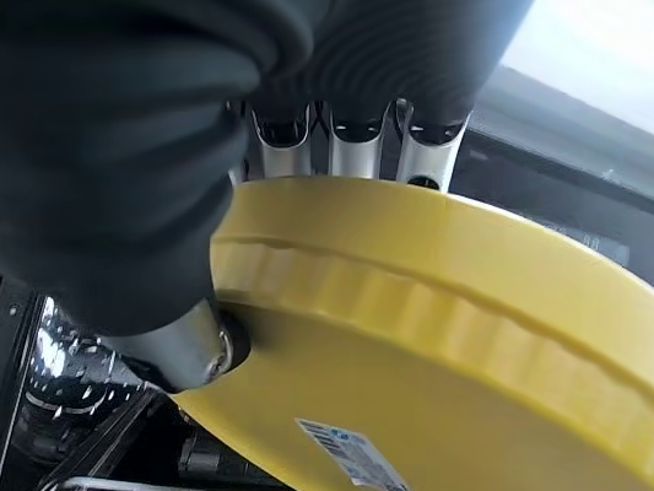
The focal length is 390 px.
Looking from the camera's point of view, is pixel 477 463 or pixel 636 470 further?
pixel 477 463

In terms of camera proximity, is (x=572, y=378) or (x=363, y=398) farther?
(x=363, y=398)

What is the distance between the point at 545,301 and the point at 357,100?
0.061 meters

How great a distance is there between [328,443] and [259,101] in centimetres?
12.9

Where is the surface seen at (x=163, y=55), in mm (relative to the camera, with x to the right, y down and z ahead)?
(-19, -23, 48)

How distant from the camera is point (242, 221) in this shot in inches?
3.81

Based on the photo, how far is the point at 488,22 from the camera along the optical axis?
70 millimetres

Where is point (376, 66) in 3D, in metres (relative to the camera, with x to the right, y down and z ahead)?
(0.011, -0.038, 0.084)

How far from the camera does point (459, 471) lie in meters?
0.123

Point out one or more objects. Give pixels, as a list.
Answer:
- yellow plate (470, 360)

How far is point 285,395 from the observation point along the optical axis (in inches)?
5.10

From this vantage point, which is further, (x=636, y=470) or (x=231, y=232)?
(x=231, y=232)

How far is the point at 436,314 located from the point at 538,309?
1.8cm

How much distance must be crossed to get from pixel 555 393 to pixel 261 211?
7.2 cm

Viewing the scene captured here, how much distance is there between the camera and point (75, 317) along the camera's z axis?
2.49 inches

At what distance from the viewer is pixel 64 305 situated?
6.1 cm

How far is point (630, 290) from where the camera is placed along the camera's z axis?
0.268 feet

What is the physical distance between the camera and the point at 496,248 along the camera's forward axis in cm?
7.7
